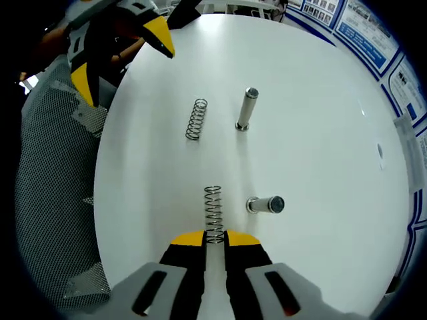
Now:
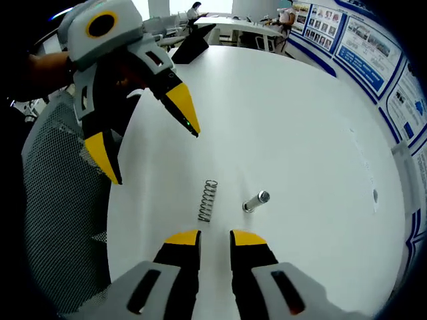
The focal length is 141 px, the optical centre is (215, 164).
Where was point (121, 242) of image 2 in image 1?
[106, 180]
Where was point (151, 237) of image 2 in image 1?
[136, 166]
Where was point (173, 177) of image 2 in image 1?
[163, 105]
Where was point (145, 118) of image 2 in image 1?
[139, 69]
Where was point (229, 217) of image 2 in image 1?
[221, 135]
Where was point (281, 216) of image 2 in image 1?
[280, 139]
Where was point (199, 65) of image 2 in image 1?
[192, 28]
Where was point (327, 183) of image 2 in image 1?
[327, 118]
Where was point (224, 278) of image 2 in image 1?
[218, 211]
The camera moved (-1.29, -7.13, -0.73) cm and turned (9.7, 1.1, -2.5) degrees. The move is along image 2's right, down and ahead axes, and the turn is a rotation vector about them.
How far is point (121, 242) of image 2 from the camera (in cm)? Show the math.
Same point in image 1: (106, 180)
Lens distortion: too large to triangulate
Depth by eye ≈ 14.1 cm
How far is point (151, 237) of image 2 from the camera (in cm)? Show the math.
Same point in image 1: (136, 166)
Lens distortion: too large to triangulate
Depth by eye ≈ 15.0 cm
